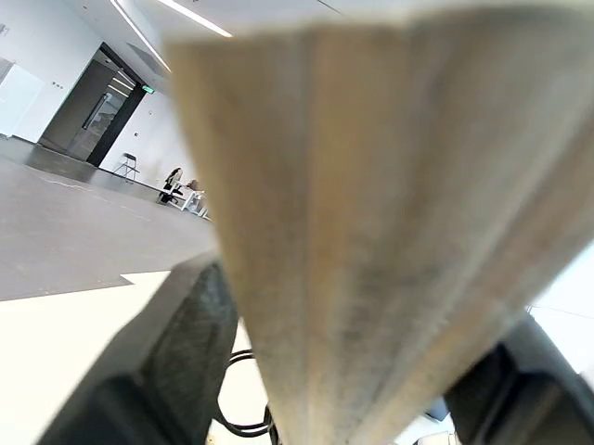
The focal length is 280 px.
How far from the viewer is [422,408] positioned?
0.071 m

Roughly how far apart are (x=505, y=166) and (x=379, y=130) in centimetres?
2.0

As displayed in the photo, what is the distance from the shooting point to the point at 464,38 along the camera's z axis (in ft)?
0.113

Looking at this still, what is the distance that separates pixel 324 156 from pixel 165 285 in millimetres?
50

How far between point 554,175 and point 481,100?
1.8 cm

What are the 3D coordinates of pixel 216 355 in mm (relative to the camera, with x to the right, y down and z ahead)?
(-23, 29, 67)

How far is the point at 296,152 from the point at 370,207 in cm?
1.5

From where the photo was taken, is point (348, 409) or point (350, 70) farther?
point (348, 409)

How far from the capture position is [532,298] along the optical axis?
2.11 inches

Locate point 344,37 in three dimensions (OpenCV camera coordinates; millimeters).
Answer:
(4, -25, 35)

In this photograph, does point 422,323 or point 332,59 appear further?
point 422,323

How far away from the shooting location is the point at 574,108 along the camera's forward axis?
1.51 inches

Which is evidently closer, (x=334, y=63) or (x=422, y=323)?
(x=334, y=63)

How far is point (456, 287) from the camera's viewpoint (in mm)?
50

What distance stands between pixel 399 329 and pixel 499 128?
40 mm

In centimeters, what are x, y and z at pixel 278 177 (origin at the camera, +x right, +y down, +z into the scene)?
(-0.6, -1.0, 4.7)

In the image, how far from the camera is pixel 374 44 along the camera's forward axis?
0.034 meters

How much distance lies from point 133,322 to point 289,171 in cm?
4.7

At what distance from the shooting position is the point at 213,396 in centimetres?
6.8

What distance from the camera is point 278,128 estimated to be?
1.67 inches

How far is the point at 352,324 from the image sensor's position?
0.061m
